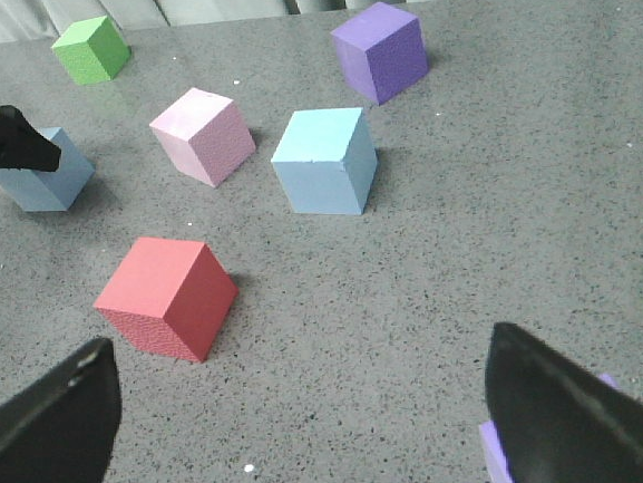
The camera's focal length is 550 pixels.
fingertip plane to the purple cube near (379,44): 40.9 cm.
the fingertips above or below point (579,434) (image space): Above.
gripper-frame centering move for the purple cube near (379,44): Right: 6.6 cm; up: 4.7 cm.
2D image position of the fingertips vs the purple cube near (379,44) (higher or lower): Lower.
